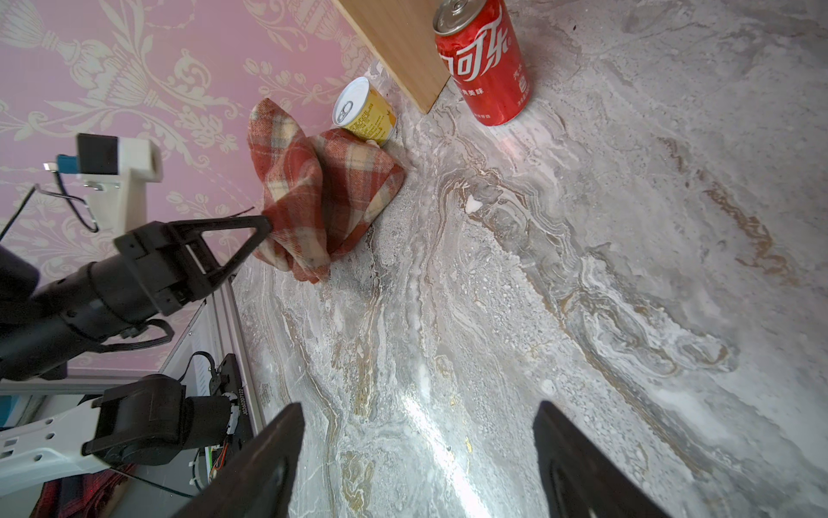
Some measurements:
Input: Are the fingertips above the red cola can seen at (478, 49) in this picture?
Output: no
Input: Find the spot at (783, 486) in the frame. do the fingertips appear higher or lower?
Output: higher
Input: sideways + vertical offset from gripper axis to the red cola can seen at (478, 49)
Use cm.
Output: right by 5.3 centimetres / up by 12.3 centimetres
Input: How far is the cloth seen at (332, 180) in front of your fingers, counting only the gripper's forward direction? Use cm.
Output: 33.5 centimetres
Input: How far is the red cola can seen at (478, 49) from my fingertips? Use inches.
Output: 10.6 inches
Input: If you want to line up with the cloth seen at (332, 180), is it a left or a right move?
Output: left
